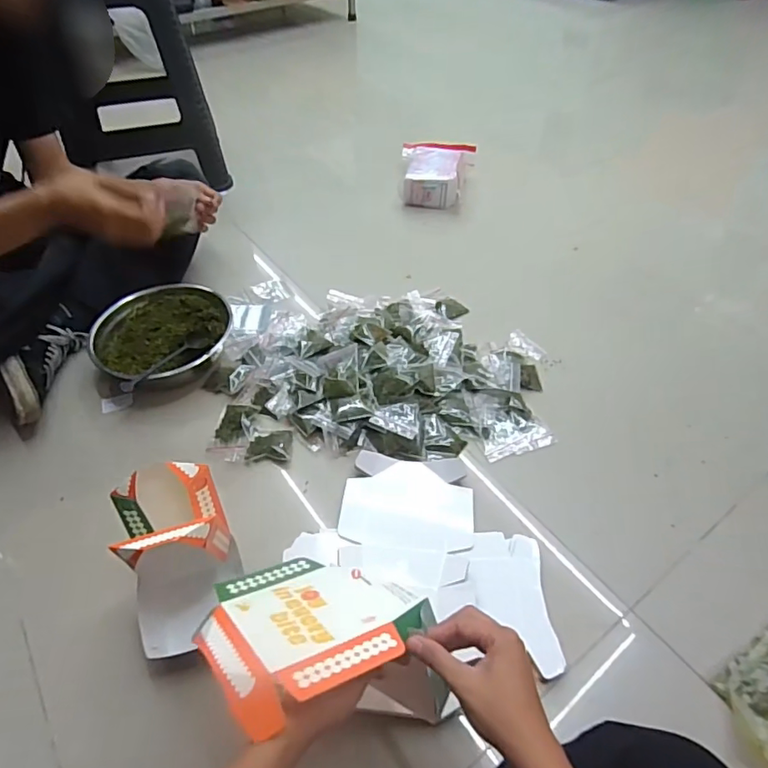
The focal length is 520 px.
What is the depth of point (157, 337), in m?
0.88
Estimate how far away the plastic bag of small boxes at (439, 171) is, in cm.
131.6
